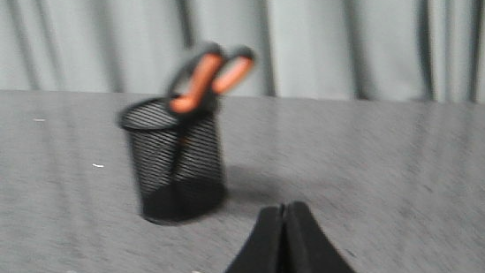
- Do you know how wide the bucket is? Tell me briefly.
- Something like 73 mm.
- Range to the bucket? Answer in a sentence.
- I'd say 364 mm.
